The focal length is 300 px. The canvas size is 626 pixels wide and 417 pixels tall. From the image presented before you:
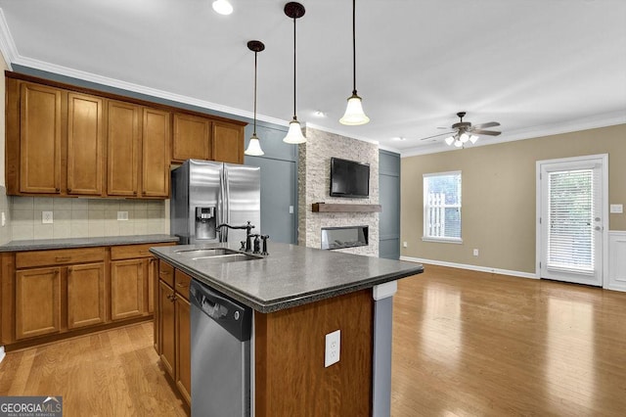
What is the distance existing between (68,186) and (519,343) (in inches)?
180

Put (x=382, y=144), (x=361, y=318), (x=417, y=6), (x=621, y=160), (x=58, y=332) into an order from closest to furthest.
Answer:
(x=361, y=318), (x=417, y=6), (x=58, y=332), (x=621, y=160), (x=382, y=144)

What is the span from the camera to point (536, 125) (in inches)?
210

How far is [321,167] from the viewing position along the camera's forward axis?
539 cm

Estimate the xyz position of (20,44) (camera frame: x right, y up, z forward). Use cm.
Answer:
(-264, 148, 274)

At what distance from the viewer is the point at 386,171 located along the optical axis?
23.5ft

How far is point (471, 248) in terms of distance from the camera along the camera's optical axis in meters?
6.24

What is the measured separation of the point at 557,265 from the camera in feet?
17.1

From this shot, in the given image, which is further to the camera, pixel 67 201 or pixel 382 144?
pixel 382 144

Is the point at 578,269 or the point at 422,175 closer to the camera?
the point at 578,269

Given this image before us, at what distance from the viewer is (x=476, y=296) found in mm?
4371

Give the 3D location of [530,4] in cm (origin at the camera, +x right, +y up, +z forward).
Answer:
(159, 149, 222)

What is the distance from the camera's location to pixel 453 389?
2.11 metres

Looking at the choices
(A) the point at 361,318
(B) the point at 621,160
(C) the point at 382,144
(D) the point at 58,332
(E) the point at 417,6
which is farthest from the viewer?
(C) the point at 382,144

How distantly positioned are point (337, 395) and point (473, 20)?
9.17 feet

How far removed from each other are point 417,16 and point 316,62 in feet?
3.50

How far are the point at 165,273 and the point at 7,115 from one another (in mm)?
2268

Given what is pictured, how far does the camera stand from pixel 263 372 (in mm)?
1097

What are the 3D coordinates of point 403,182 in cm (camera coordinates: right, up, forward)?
(222, 64, 746)

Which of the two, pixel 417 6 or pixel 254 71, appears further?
pixel 254 71

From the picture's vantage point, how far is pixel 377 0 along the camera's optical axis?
2170 millimetres

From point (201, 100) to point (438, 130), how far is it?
13.7 ft

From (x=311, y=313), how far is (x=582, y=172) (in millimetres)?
5899
